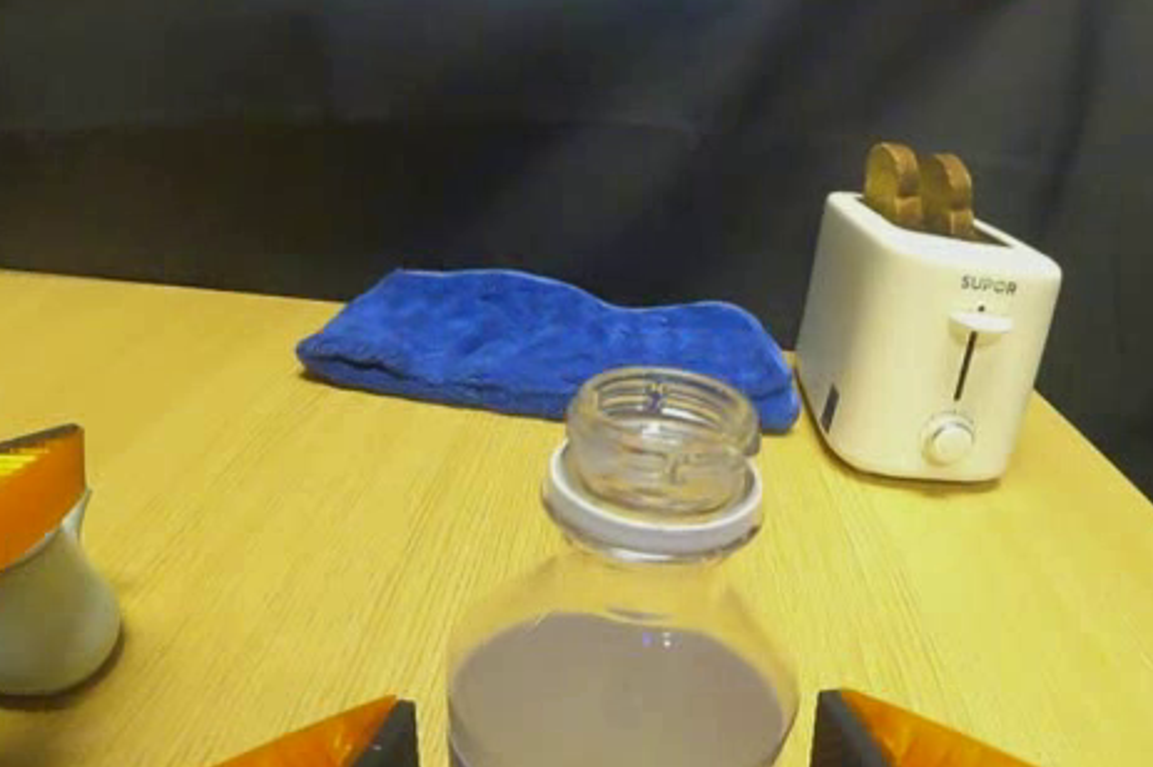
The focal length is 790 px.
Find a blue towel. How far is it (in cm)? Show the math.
Position in the image: (486, 337)
Opposite edges: (337, 316), (793, 384)
Apparent size = √((793 - 337)² + (384 - 316)²) = 461 px
Real size ≈ 31.1 cm
Depth = focal length · real size / apparent size = 790 · 31.1 / 461 = 53.3 cm
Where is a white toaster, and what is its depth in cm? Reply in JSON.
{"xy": [930, 307], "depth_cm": 39.8}
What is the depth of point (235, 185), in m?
0.585
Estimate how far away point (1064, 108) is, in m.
0.553
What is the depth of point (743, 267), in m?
0.607
